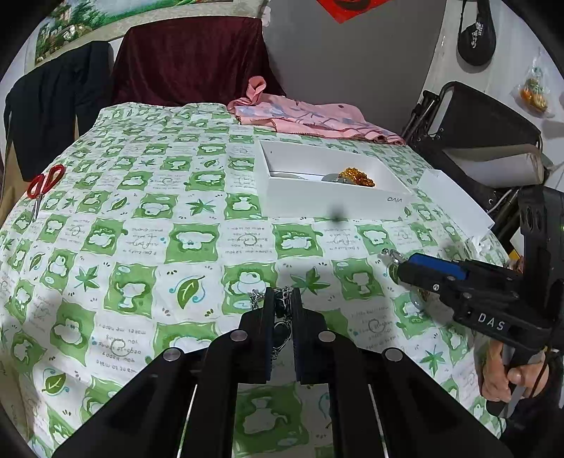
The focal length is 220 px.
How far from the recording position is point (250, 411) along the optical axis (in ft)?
0.309

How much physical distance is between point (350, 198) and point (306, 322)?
16.7 centimetres

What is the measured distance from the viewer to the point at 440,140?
648 millimetres

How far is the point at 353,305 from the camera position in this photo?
16.1 centimetres

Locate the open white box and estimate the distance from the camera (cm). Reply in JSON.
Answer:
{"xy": [335, 201], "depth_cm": 22.0}

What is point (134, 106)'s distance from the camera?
0.411 m

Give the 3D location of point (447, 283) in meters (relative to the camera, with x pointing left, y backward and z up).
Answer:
(-0.118, -0.120, -0.031)

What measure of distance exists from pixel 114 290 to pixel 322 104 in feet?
2.944

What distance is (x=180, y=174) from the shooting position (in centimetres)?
24.1

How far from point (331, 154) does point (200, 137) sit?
0.223 metres

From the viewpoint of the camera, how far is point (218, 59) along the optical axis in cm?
41.0

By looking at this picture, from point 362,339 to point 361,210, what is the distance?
5.82 inches

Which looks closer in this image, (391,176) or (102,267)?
(102,267)

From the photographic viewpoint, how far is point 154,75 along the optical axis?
1.290 ft

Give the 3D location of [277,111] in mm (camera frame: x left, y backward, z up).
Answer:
(13, -467, 317)

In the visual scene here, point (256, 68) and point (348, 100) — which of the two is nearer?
point (256, 68)

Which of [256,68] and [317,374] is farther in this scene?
[256,68]

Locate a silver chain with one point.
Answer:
(255, 298)

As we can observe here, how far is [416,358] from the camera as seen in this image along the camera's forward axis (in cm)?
13.1
